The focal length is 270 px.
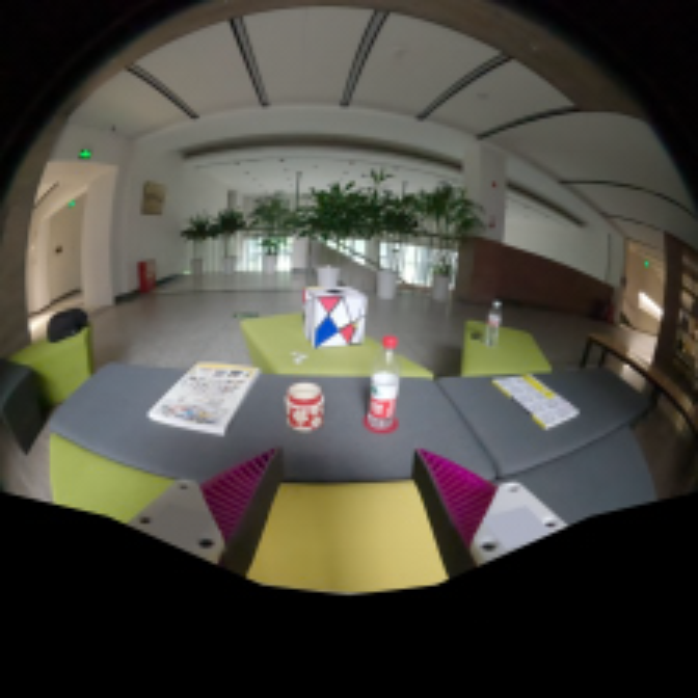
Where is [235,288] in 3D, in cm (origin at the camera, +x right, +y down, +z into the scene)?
(-191.6, -100.5, 422.7)

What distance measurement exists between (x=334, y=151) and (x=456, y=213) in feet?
10.38

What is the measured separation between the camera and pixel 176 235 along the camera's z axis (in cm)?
504.7

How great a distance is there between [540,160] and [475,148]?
1.37m

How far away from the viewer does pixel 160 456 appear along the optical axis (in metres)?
0.46

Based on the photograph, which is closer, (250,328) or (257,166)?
(250,328)

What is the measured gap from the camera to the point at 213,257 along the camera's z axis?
6.67 metres

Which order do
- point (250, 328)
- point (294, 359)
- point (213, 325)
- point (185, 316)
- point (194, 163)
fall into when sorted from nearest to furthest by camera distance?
point (294, 359) → point (250, 328) → point (213, 325) → point (185, 316) → point (194, 163)

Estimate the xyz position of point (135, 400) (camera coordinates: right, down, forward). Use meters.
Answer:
(-0.649, 0.159, 0.620)

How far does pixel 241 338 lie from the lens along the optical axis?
2.24 meters

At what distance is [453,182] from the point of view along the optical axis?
19.900ft

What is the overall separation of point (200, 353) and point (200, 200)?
648.3cm

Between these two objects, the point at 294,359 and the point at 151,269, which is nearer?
the point at 294,359

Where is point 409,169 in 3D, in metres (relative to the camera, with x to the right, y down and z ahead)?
(1.549, -4.579, 5.788)

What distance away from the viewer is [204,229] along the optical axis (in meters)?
5.23

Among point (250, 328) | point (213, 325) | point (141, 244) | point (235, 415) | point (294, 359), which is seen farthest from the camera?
point (141, 244)

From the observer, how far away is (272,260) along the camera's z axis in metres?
5.69

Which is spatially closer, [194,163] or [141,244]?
[141,244]

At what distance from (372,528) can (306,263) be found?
19.361 ft

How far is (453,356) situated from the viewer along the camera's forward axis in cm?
220.4

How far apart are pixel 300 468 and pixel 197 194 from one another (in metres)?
7.81

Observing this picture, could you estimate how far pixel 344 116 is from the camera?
3.17 m

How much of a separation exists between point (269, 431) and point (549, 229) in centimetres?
1093.0
